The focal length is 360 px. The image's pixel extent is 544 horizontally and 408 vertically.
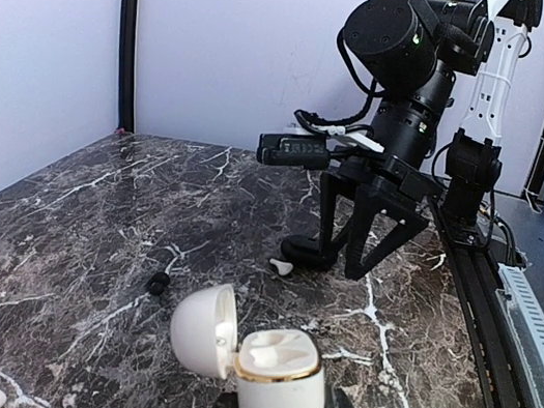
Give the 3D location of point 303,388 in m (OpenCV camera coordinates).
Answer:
(0.007, 0.041, 0.071)

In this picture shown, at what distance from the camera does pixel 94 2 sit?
0.628 m

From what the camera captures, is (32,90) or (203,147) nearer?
(32,90)

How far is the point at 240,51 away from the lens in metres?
0.737

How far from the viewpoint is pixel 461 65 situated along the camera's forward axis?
270mm

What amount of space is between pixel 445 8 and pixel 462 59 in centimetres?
5.3

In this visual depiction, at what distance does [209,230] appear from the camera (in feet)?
1.481

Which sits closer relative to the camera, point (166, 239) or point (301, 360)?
point (301, 360)

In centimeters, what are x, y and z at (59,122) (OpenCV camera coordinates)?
(-44.0, -17.2, 63.6)

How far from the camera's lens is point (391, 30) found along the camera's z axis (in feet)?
0.719

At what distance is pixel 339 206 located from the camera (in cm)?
54.3

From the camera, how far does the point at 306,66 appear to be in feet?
2.360

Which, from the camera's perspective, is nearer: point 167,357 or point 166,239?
point 167,357

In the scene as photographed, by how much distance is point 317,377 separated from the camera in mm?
74

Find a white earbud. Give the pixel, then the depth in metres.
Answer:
[282, 267], 0.383 metres

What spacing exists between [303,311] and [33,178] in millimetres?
520

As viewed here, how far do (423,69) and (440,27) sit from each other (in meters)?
0.048

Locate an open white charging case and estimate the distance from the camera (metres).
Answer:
(280, 395), 0.070 metres

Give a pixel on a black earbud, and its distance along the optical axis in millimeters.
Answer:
(160, 282), 339 millimeters

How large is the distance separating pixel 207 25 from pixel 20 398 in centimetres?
76.7
